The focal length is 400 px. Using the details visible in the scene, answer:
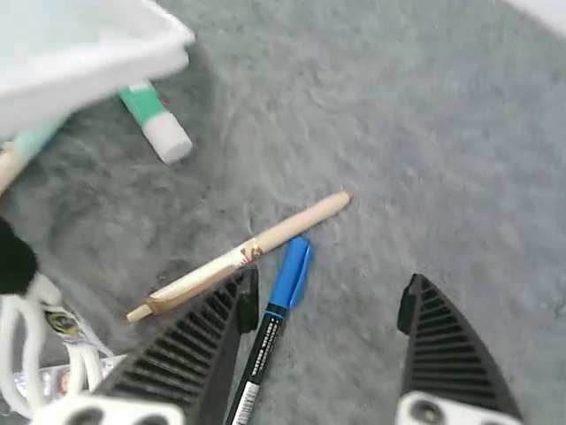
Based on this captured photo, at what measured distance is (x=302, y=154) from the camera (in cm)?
25.8

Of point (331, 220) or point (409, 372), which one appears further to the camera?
point (331, 220)

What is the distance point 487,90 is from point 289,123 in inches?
6.25

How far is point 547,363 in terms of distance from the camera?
0.24 metres

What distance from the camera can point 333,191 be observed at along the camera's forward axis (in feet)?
0.83

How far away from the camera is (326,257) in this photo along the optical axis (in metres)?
0.24

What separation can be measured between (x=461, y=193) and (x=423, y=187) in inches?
1.07

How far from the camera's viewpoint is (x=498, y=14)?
336mm

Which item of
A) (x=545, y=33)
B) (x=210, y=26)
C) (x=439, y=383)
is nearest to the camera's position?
(x=439, y=383)

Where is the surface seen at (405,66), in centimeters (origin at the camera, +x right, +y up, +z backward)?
(8.5, 10.8, -29.7)

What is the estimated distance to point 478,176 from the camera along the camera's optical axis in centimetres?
27.6

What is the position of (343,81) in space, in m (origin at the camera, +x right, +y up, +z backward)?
(0.037, 0.092, -0.282)

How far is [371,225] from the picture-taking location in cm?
25.1

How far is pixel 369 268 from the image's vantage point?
241 mm

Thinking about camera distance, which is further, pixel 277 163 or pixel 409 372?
pixel 277 163

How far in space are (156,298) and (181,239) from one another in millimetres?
35

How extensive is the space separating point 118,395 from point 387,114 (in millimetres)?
248

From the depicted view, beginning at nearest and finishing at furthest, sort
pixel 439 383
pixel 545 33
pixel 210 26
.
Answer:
pixel 439 383
pixel 210 26
pixel 545 33

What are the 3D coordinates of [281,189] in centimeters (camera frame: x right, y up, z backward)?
(-0.6, 1.4, -24.7)

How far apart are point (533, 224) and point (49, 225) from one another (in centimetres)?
30.2

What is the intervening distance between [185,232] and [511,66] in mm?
281

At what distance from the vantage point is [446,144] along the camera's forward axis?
0.919ft
